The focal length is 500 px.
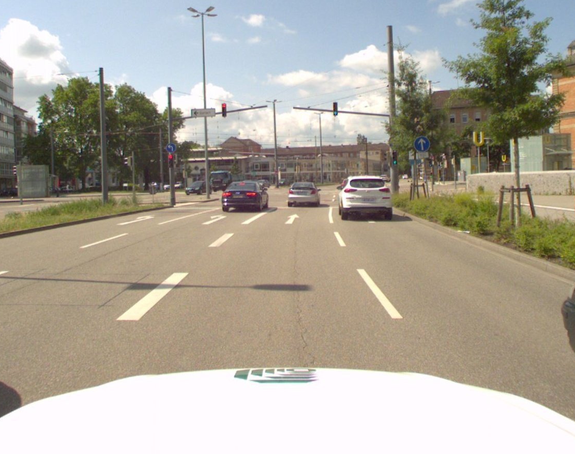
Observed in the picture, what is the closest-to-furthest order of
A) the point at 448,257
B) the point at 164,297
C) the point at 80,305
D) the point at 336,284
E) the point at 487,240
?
the point at 80,305 → the point at 164,297 → the point at 336,284 → the point at 448,257 → the point at 487,240

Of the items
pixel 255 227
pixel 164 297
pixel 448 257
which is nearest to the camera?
pixel 164 297

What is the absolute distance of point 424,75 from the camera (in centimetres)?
2251

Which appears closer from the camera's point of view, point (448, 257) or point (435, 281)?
point (435, 281)

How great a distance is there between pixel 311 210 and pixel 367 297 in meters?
18.8

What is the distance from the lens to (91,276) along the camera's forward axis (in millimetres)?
8122

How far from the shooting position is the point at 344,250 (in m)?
11.0

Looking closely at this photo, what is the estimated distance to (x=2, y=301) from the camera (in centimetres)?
644

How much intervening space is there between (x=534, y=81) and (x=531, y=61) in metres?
0.63

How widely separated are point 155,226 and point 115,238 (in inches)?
137

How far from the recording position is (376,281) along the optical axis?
784 centimetres

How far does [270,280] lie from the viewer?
7727 mm

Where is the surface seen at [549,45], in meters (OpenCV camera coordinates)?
(5.69, -3.91, 10.86)

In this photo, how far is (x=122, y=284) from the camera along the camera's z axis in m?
7.40

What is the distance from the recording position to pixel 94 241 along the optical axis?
41.7ft

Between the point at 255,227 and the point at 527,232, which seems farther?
the point at 255,227

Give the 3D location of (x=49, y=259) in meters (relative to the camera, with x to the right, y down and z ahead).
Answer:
(-4.69, 0.62, 9.75)

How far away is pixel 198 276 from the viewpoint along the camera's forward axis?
8.06 meters

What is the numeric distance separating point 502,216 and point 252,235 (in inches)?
256

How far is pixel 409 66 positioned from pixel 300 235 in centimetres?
1197

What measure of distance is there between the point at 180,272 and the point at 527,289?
524 cm

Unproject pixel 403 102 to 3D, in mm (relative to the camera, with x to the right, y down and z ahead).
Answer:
(5201, -5597, 22571)

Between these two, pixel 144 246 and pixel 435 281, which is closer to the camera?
pixel 435 281
